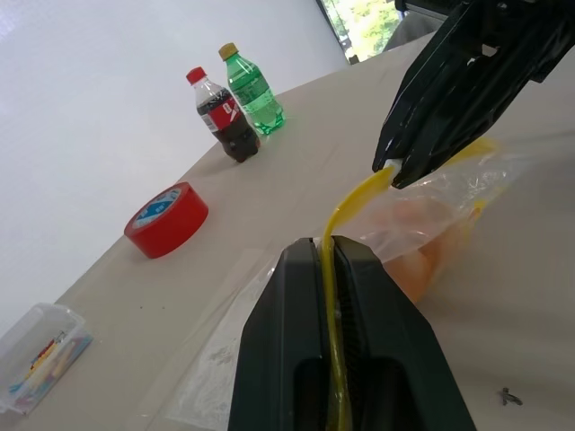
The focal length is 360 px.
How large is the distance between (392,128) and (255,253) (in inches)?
8.98

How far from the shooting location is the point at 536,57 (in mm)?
121

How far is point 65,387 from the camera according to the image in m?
0.332

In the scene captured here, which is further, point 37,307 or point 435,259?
point 37,307

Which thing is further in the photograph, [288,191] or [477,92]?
[288,191]

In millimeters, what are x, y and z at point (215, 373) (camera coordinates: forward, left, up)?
(238, 49, -106)

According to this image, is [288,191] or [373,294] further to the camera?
[288,191]

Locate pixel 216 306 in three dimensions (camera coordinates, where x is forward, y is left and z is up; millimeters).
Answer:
(301, 60, -76)

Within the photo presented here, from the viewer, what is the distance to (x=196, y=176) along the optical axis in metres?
0.651

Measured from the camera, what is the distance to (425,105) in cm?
12.2

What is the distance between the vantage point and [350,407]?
0.217 feet

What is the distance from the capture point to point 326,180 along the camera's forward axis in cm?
37.1

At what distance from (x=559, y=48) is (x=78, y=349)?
0.441 metres

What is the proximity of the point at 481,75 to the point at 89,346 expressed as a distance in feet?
1.355

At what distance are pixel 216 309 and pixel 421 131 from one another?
9.08 inches

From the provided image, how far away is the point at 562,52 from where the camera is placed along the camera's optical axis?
128mm

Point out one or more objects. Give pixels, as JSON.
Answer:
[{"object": "clear plastic bag", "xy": [423, 225]}]

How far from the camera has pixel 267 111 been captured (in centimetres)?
58.6
